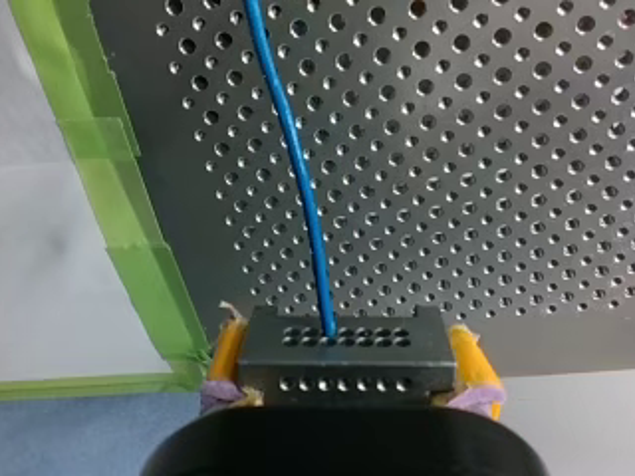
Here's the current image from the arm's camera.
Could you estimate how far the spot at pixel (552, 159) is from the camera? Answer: About 335 mm from the camera.
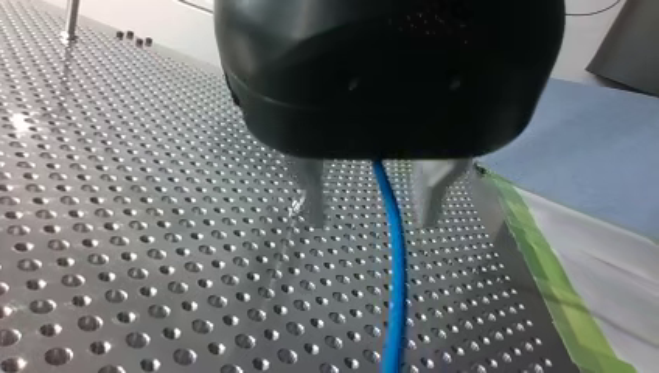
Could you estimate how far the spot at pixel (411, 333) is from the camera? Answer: About 262 mm from the camera.
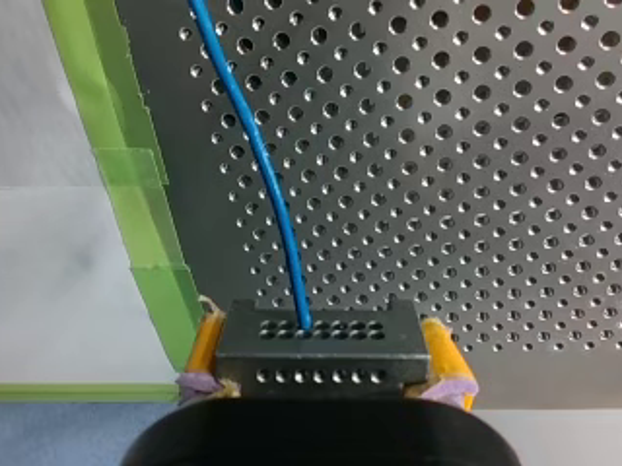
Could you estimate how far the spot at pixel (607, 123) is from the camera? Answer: About 307 mm from the camera.
